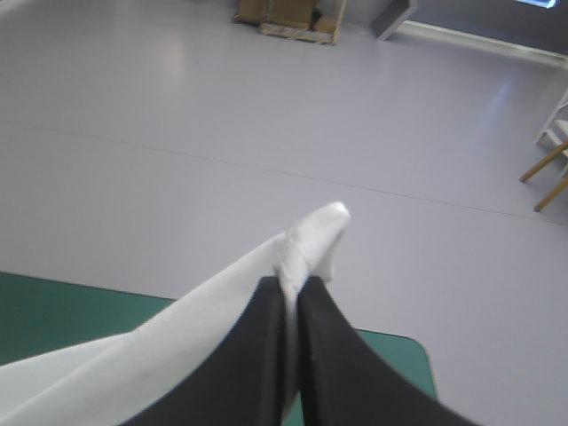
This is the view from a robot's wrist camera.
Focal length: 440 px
Tell me which of point [428, 378] and point [90, 63] is more distant from the lens. Answer in a sentence.
=> Point [90, 63] is farther.
How far off is point [369, 69] from whoever took this picture? Answer in a sentence.
=> It's roughly 418 cm from the lens.
Which is the far one, point [16, 145] or point [278, 117]? Answer in a sentence.
=> Point [278, 117] is farther.
Point [352, 85] or point [134, 320], which one's closer? Answer in a sentence.
=> Point [134, 320] is closest.
dist point [369, 69] to point [90, 63]? Tell me briefly.
=> ~244 cm
